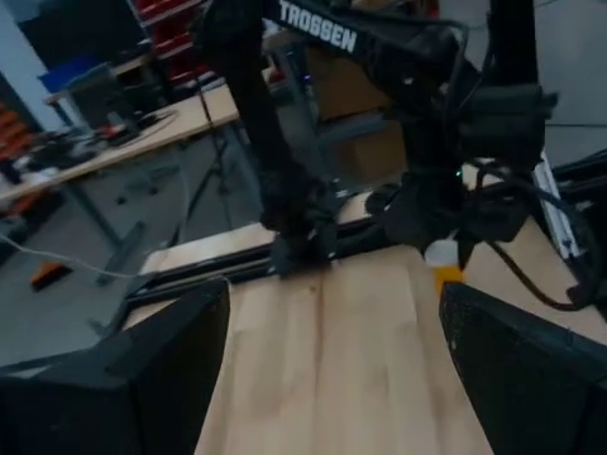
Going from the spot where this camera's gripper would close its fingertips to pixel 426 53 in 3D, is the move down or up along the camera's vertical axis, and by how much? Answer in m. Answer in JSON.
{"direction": "up", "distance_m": 0.175}

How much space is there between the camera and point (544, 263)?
0.538m

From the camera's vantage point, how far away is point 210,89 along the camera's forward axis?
2669 mm

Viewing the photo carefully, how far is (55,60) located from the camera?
13.554ft

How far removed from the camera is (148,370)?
0.061 meters

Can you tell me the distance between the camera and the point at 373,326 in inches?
21.87

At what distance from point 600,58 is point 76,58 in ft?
14.636

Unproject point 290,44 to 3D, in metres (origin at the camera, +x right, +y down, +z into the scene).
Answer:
(-0.067, -0.927, 2.077)

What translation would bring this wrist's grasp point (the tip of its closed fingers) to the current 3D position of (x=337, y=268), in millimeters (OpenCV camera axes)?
(45, 48, 572)

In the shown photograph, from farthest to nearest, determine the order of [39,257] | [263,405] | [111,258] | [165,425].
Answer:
[39,257]
[111,258]
[263,405]
[165,425]

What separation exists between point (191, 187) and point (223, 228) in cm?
91.5

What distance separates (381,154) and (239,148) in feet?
2.707

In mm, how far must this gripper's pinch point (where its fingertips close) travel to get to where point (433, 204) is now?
353

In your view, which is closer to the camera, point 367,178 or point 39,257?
point 367,178

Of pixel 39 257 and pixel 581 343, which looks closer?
pixel 581 343

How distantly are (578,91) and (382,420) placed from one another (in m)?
2.844

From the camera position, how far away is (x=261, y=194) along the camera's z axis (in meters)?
0.626

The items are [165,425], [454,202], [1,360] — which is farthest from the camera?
[1,360]

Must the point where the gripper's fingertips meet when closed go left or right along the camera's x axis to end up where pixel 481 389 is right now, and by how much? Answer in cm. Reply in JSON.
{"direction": "right", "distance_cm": 2.8}

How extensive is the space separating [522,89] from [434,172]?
110mm

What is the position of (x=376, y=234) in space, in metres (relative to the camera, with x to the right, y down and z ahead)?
(0.119, 0.012, 0.670)

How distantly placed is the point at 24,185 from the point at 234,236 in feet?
6.641

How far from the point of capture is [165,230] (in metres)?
2.934

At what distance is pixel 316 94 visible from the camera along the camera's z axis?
2329mm

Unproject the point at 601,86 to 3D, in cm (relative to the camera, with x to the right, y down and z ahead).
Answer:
(181.6, -86.0, 246.9)

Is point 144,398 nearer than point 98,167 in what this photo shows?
Yes

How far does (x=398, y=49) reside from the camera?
1.217 feet
